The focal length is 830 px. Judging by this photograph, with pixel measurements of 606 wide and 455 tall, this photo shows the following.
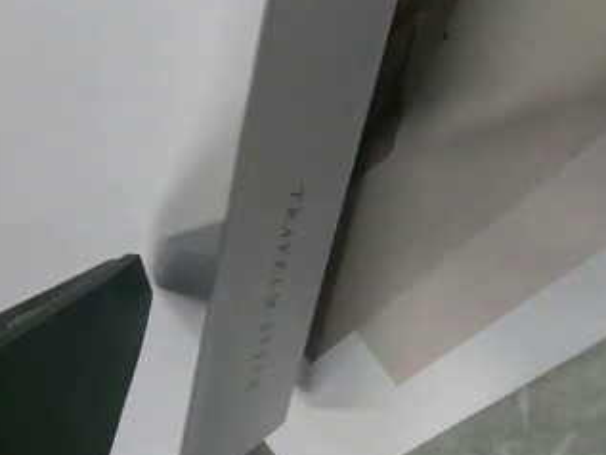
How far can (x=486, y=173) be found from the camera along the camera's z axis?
0.160 m

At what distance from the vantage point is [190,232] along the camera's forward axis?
0.153 meters

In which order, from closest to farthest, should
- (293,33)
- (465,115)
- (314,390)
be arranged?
1. (293,33)
2. (465,115)
3. (314,390)

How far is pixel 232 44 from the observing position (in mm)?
132

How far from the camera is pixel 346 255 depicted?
0.193m

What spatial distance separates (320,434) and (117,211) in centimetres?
9.2

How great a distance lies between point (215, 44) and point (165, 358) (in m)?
0.065

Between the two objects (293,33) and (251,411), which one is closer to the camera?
(293,33)

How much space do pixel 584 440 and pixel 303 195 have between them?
12.1cm

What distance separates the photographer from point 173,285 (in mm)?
161

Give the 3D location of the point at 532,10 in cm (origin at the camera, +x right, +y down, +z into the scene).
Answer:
(4.1, -3.8, 14.1)

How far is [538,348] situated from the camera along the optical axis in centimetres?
16.7

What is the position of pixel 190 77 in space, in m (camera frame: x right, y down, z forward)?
(-0.018, -0.025, 0.141)

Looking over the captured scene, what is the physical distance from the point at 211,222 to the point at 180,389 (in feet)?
0.128

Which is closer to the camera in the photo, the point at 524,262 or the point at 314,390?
the point at 524,262

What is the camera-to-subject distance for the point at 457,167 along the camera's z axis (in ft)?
0.536

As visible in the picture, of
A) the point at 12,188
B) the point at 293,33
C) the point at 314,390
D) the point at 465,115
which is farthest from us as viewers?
the point at 314,390

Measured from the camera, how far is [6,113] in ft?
0.580

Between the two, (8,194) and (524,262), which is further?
(8,194)

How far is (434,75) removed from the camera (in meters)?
0.160

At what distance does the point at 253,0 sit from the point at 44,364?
0.195 ft

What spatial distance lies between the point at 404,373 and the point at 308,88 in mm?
81

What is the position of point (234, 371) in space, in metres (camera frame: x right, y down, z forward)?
(-0.013, 0.029, 0.175)
